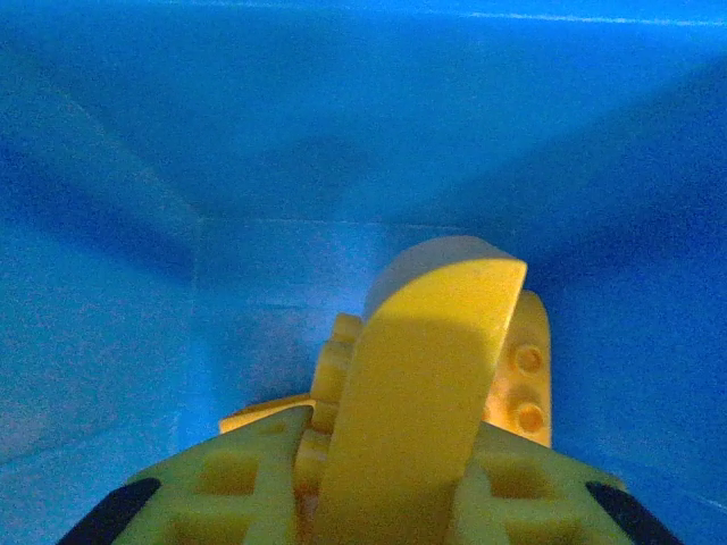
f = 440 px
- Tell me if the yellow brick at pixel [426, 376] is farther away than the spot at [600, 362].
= No.
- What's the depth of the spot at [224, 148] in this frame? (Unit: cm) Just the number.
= 11.4
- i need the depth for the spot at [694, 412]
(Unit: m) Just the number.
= 0.083
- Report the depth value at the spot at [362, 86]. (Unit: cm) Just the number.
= 8.6
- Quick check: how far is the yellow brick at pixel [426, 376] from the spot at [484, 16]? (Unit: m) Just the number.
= 0.056
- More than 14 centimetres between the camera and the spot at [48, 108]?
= No.
